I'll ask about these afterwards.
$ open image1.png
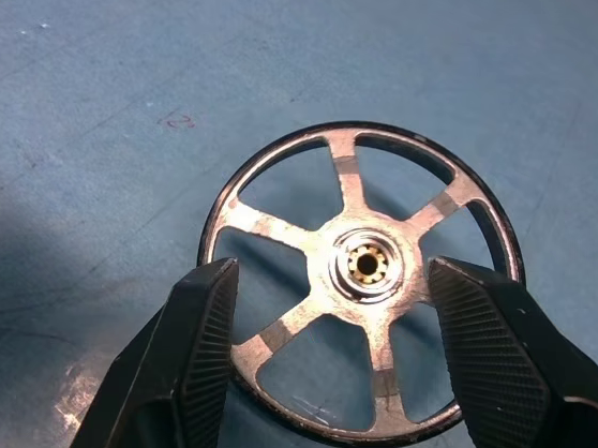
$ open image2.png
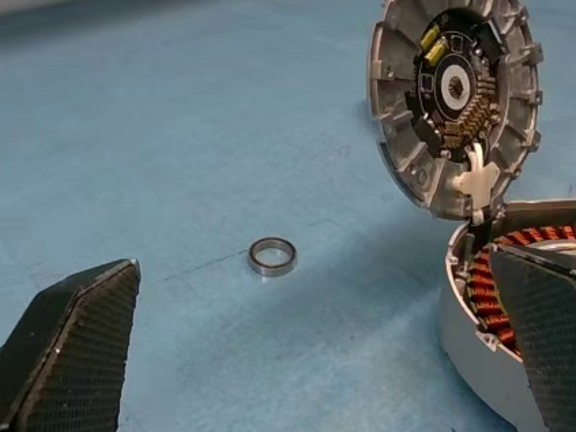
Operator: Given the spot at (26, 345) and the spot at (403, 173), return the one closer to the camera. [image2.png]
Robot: The closer one is the spot at (26, 345).
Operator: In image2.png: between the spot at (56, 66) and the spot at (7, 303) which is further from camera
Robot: The spot at (56, 66) is farther.
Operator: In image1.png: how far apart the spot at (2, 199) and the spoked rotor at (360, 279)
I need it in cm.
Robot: That's roughly 11.1 cm.
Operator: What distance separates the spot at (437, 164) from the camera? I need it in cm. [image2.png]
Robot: Looks like 18.8 cm.
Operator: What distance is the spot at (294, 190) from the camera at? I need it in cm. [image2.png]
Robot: Depth: 27.3 cm.
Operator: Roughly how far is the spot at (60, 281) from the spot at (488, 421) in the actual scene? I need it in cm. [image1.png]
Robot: They're about 11.3 cm apart.
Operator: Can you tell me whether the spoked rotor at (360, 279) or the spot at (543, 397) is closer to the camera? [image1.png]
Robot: The closer one is the spot at (543, 397).
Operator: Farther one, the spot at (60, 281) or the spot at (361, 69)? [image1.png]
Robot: The spot at (361, 69) is further.
